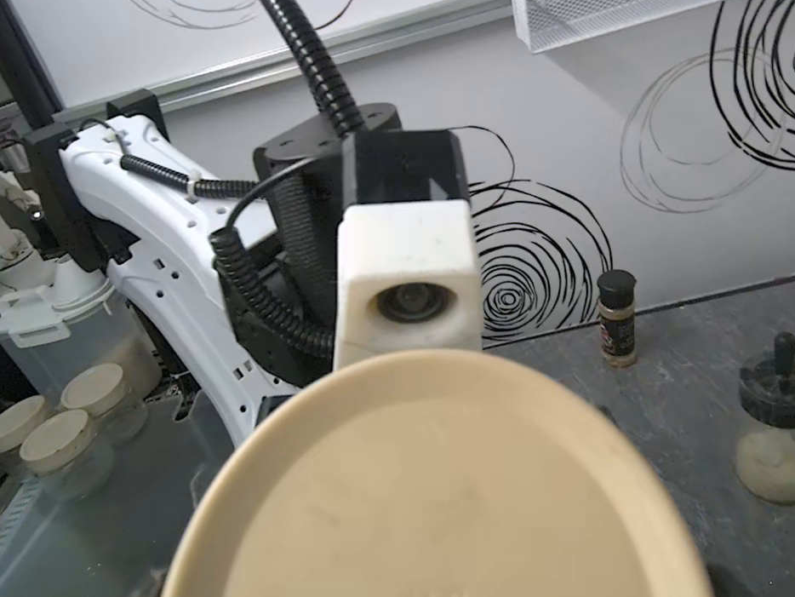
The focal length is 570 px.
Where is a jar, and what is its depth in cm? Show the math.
Position in the image: (66, 457)
Opposite edges: (45, 422), (92, 491)
Size in pixels = sqrt((92 - 45)^2 + (491 - 422)^2) = 83 px
True size: about 9.9 cm
Distance from the camera = focal length * true size / size in pixels = 570 * 9.9 / 83 = 68.0 cm
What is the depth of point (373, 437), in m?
0.084
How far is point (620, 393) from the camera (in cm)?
64.7
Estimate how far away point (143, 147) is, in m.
0.384
